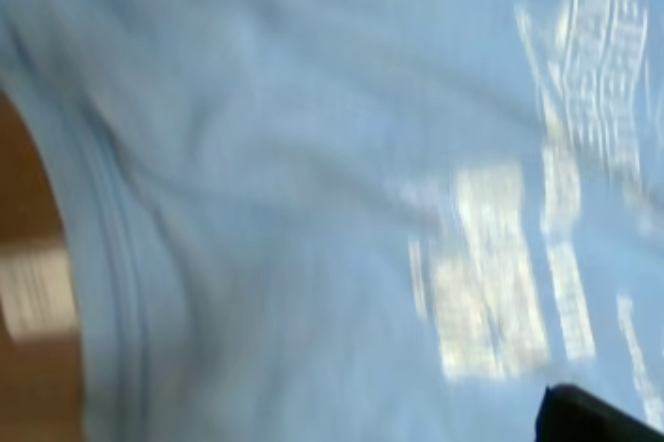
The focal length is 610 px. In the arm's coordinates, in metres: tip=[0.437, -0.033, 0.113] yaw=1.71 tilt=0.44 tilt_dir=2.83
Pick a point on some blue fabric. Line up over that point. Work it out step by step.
Blue fabric: pixel (431, 91)
Spot straight below the gripper: (187, 264)
Error right in the image ≈ 0.089 m
Error up in the image ≈ 0.062 m
Image right, in the arm's axes = (cos(yaw), sin(yaw)) = (cos(1.71), sin(1.71)) = (-0.139, 0.990)
Image up, in the arm's axes = (-sin(yaw), cos(yaw)) = (-0.990, -0.139)
Move = error right × image right + error up × image up = 0.089 × (-0.139, 0.990) + 0.062 × (-0.990, -0.139) = (-0.074, 0.079) m
Goal = tip + move = (0.437, -0.033) + (-0.074, 0.079) = (0.363, 0.046) m
Distance to move = √((-0.074)² + 0.079²) = 0.108 m
Lined up already (within 0.02 m)? 0.108 ≥ 0.02, so no
